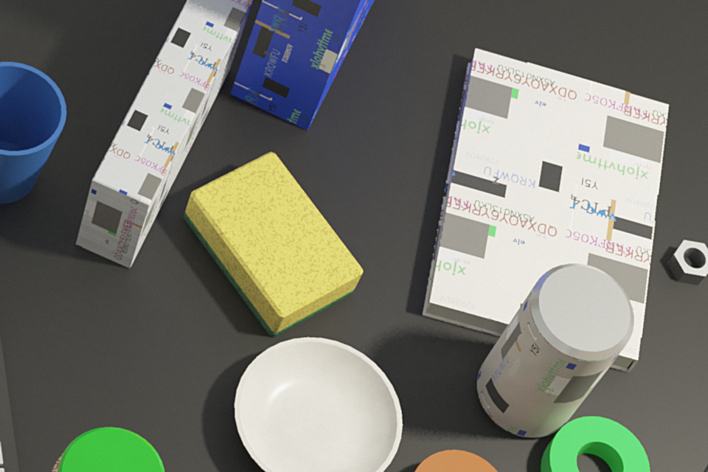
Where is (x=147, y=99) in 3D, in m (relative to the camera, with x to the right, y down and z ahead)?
(-0.129, -0.085, 1.318)

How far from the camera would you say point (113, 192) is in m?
1.285

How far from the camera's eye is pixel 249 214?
4.446ft

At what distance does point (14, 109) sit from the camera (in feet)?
4.415

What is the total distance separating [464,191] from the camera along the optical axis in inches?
55.86

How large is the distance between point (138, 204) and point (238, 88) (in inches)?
6.73

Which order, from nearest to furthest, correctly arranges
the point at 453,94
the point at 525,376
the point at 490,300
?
the point at 525,376 < the point at 490,300 < the point at 453,94

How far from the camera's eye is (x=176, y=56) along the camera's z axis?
4.395ft

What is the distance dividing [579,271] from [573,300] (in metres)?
0.021

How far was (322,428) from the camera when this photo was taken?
1323 mm

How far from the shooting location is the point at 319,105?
1436mm

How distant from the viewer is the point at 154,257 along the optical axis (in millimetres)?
1359

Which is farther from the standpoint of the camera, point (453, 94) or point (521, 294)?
point (453, 94)

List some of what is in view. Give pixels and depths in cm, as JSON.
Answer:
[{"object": "can", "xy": [554, 349], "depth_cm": 125.9}, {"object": "book", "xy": [544, 192], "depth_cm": 143.4}]

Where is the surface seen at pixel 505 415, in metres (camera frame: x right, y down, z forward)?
(0.096, 0.114, 1.341)

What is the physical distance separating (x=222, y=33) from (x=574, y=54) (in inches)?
11.61

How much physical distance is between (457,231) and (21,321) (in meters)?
0.294

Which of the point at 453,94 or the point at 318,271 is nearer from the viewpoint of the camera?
the point at 318,271
